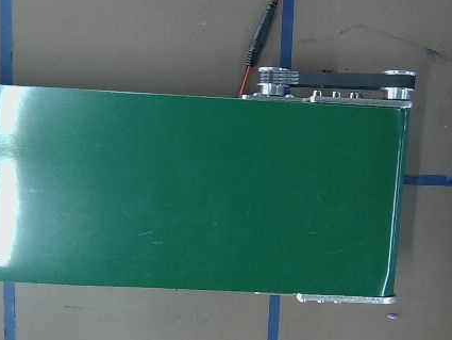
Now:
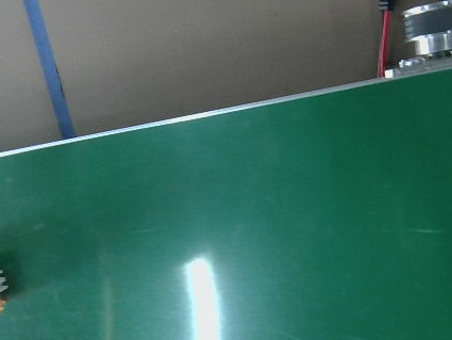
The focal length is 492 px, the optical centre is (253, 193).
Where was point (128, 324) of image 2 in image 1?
[36, 224]
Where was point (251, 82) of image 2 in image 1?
[156, 86]
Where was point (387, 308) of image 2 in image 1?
[217, 234]
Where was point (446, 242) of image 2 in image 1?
[257, 198]
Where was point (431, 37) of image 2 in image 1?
[270, 85]
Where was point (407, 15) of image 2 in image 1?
[259, 70]
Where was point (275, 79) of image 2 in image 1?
[173, 88]
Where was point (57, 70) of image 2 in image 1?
[12, 40]
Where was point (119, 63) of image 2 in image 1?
[64, 48]
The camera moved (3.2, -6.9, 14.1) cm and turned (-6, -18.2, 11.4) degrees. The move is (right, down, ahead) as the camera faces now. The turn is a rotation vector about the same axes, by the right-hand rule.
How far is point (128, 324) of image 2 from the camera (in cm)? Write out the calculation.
Match in image 1: (36, 224)
Lens distortion: small
Corrected for the turn = (36, 224) rotated by (6, 18.2, -11.4) degrees = (209, 196)
Parallax in y = 196 - 324 = -128 px
Pixels from centre = 196 - 193 = 3 px
Depth = (focal length * move down - pixels from centre * move ahead) / parallax = (492 * (-6.9) - 3 * 14.1) / (-128) = (-3394.8 - 42.3) / (-128) = -3437.1 / (-128) = 26.9 cm
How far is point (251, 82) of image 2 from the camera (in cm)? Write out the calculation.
Match in image 1: (156, 86)
Lens distortion: small
Corrected for the turn = (156, 86) rotated by (6, 18.2, -11.4) degrees = (288, 39)
Parallax in y = 39 - 82 = -43 px
Pixels from centre = 39 - 193 = -154 px
Depth = (focal length * move down - pixels from centre * move ahead) / parallax = (492 * (-6.9) - (-154) * 14.1) / (-43) = (-3394.8 - (-2171.4)) / (-43) = -1223.4 / (-43) = 28.5 cm
